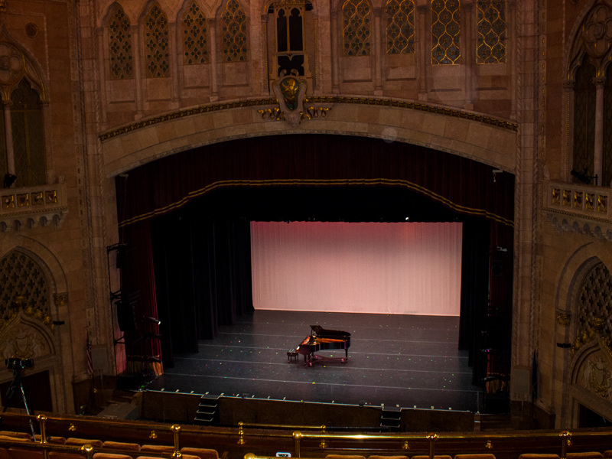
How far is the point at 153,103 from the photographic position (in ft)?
51.1

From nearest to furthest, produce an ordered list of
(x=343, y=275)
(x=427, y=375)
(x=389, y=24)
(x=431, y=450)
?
(x=431, y=450) → (x=389, y=24) → (x=427, y=375) → (x=343, y=275)

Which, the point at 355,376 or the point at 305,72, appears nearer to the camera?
the point at 305,72

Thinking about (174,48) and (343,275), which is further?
(343,275)

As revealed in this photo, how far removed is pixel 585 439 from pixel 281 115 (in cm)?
900

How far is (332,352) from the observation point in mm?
19109

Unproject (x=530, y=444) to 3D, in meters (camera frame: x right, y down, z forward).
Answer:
(3.00, 2.87, 8.92)

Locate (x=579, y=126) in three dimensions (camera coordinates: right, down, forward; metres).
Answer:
(5.08, -1.91, 12.41)

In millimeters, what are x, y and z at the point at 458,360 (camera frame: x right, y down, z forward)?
(4107, 3531, 17969)

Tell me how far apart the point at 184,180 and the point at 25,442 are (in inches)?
371

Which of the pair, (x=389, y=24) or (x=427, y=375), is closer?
(x=389, y=24)

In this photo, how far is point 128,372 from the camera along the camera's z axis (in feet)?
55.1

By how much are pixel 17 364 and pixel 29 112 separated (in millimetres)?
7480

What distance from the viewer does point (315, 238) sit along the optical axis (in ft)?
74.1

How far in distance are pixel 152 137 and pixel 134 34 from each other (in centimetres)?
240

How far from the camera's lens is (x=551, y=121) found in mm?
12953

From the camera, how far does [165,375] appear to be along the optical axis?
697 inches

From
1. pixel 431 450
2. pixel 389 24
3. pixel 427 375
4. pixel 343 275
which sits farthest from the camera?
pixel 343 275

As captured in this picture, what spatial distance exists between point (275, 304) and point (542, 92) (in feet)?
42.4

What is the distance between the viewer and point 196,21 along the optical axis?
1518 centimetres

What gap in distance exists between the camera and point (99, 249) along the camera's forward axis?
16.1 meters

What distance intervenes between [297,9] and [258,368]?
30.0 feet

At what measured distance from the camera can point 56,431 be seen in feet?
31.6
